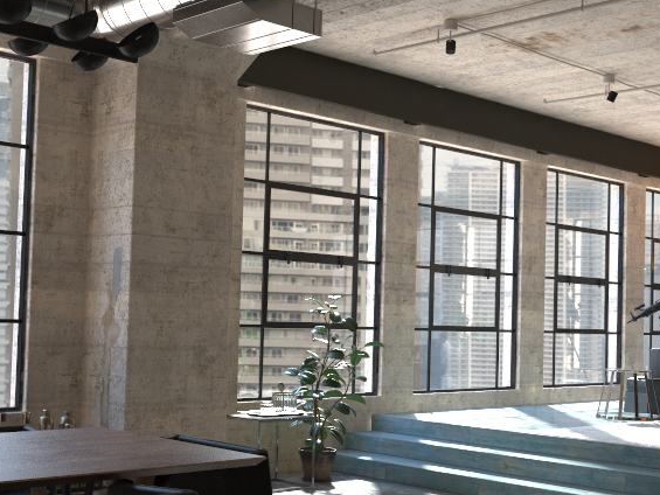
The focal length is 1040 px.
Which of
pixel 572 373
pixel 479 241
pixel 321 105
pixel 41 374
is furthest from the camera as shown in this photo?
pixel 572 373

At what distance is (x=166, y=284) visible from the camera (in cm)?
743

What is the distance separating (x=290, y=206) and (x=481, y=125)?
260 centimetres

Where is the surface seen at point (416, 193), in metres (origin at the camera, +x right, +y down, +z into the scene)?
(0.85, -0.54, 10.29)

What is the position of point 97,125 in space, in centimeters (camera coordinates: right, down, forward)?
(-172, -90, 765)

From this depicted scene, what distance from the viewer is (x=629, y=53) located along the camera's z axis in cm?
885

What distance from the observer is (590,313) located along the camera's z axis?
1263 cm

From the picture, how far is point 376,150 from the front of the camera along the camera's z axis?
10.0m

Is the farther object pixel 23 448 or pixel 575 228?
pixel 575 228

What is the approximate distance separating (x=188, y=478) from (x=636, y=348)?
9.87 m

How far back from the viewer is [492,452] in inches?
330

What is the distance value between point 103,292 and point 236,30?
7.58ft

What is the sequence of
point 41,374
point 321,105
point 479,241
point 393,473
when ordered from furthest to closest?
point 479,241
point 321,105
point 393,473
point 41,374

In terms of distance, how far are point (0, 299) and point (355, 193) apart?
373 cm

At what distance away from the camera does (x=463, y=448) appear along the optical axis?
28.1 ft

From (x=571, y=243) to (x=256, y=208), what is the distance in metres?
4.93

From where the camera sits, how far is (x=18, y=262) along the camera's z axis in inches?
288

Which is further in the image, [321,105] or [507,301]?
[507,301]

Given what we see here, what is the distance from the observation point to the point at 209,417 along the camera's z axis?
25.2ft

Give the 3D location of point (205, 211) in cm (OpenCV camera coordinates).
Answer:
(-93, -26, 770)

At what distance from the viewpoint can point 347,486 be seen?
8310 millimetres

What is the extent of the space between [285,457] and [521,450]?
202 cm

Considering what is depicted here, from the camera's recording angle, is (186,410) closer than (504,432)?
Yes
